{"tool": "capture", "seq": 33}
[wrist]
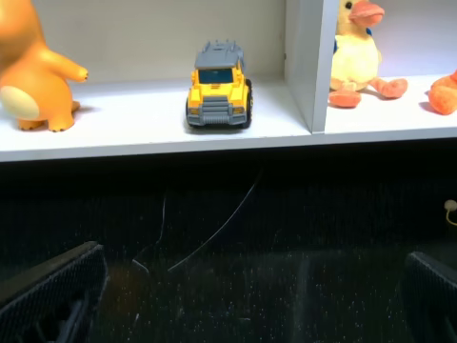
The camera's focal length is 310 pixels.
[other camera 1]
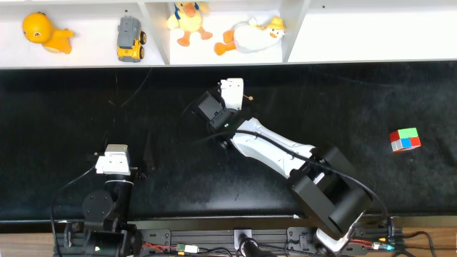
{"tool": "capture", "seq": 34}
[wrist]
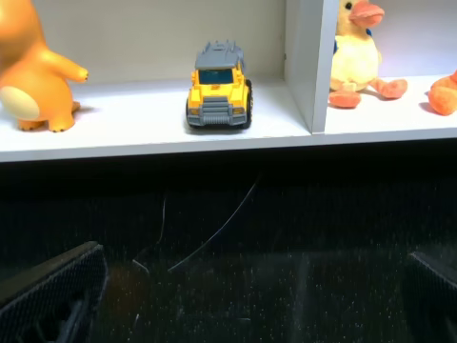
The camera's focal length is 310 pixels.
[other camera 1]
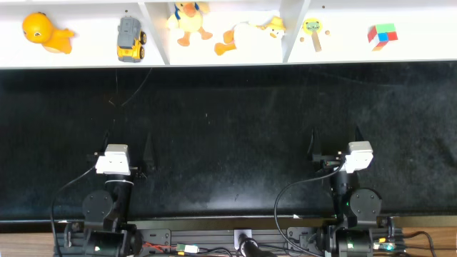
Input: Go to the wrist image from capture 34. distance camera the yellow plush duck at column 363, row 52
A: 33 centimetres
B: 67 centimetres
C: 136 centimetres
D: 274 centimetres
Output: A
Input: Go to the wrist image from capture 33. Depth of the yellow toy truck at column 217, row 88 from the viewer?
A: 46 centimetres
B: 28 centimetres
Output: B
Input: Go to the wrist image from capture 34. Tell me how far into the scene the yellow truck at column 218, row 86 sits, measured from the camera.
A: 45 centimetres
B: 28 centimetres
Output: B
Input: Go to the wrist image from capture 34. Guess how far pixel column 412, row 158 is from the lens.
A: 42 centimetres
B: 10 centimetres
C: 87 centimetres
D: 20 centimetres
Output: A
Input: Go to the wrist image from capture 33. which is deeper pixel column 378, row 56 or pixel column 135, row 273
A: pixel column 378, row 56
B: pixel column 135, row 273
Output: A
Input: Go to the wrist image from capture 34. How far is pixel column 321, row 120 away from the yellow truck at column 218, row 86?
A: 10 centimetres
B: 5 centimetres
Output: A
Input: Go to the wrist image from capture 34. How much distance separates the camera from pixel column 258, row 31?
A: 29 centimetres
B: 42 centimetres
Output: B
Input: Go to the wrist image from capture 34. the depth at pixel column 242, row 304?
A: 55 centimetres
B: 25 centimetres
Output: B
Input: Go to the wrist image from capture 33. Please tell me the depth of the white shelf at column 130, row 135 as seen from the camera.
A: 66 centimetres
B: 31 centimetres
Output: B
